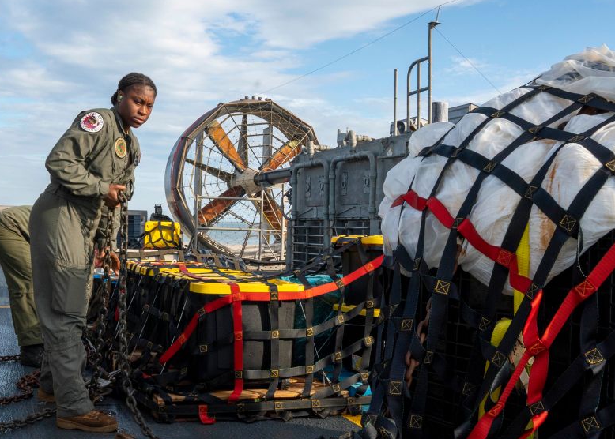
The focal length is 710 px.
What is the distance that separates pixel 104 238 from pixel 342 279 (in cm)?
157

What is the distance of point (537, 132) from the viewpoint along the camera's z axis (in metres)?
2.62

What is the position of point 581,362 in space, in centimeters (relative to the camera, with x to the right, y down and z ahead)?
(87, 45, 223)

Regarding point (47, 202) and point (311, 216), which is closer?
point (47, 202)

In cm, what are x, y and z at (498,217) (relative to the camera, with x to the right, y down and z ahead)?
(68, -1, 252)

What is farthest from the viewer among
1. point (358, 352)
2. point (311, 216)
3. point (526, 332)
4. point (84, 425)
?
point (311, 216)

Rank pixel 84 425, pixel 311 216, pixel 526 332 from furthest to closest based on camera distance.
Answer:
1. pixel 311 216
2. pixel 84 425
3. pixel 526 332

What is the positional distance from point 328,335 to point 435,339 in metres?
2.42

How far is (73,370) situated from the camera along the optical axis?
414 cm

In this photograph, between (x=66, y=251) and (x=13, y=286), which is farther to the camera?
(x=13, y=286)

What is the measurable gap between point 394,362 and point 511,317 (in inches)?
19.2

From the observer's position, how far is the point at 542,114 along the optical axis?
2758 millimetres

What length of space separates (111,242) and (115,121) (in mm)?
822

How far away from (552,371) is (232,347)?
242cm

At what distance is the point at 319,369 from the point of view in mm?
4704

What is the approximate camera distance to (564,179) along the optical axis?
2.35m

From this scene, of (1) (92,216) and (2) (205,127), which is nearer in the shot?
(1) (92,216)

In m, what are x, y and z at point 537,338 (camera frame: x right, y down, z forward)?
(0.77, 0.40, 2.36)

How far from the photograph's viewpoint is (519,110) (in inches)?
111

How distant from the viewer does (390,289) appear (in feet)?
10.5

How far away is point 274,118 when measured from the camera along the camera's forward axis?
77.5 ft

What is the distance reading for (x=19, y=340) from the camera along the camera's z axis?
19.1ft

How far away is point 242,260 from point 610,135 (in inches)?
167
